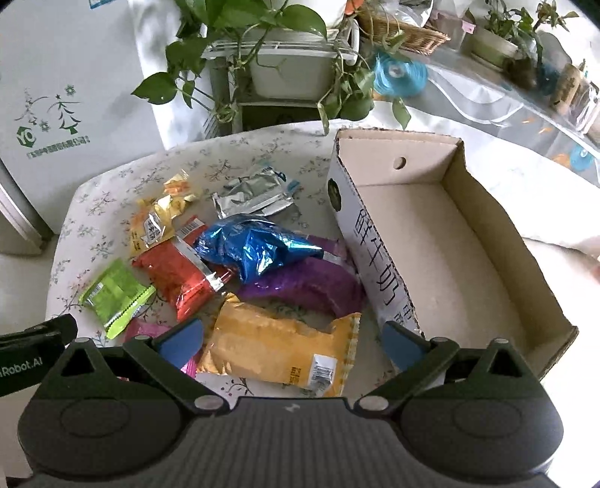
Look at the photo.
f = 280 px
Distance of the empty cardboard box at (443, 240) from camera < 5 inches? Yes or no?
No
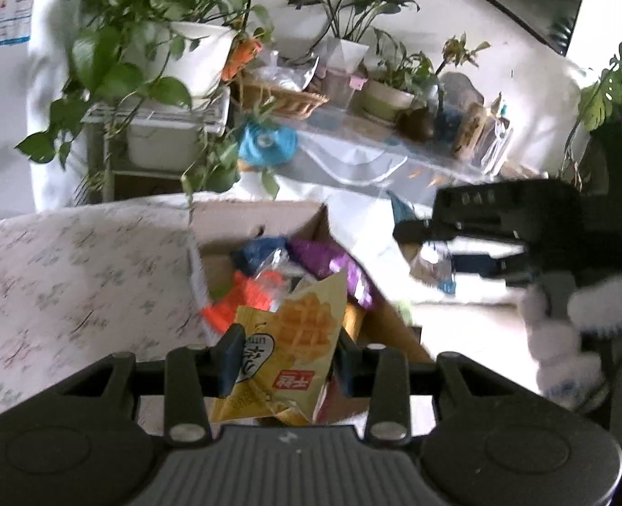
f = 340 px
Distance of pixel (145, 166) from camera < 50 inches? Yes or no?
Yes
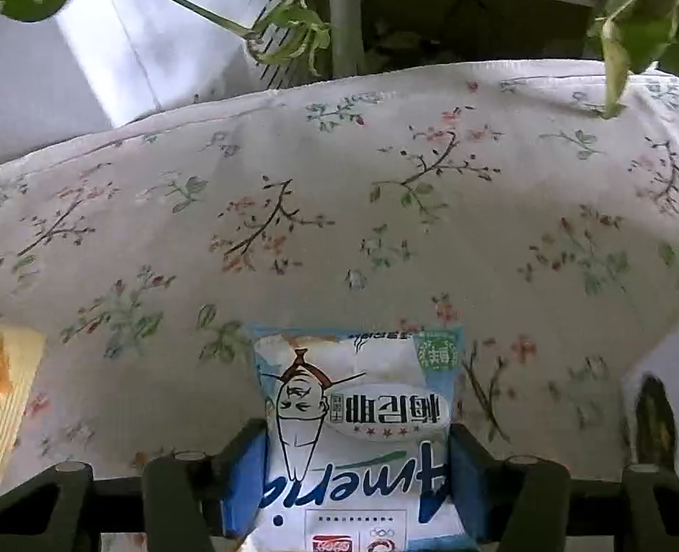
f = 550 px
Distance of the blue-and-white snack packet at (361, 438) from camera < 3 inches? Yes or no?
No
